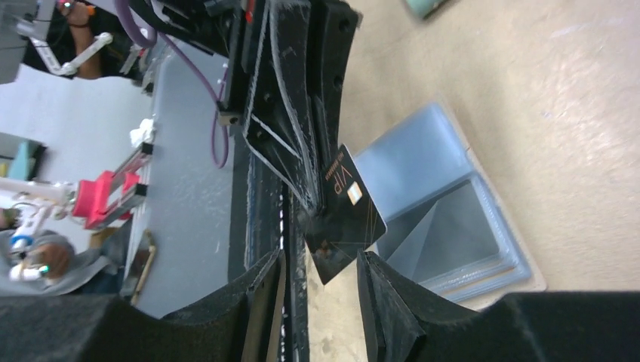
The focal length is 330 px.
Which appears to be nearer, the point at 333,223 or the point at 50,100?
the point at 333,223

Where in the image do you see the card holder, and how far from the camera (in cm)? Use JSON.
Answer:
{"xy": [452, 227], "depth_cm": 21.5}

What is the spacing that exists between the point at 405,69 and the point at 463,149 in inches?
4.41

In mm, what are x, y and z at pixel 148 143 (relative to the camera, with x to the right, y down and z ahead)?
(-444, -103, 814)

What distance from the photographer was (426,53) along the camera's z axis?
288 mm

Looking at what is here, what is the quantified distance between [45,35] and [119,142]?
1.683m

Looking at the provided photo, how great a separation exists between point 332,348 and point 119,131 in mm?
2831

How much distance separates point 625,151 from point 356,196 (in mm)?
151

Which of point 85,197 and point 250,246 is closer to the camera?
point 250,246

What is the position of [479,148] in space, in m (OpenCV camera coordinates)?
(0.112, -0.027, 0.237)

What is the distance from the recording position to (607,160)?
0.183 meters

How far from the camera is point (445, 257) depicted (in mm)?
213

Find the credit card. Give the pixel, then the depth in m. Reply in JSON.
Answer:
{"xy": [349, 214], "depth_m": 0.176}

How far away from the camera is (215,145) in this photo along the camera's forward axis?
1.796ft

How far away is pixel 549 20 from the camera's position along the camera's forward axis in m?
0.220

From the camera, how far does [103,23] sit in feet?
4.751

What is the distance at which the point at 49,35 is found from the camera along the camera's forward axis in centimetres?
102.9

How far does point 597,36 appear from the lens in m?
0.199

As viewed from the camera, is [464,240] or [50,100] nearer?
[464,240]
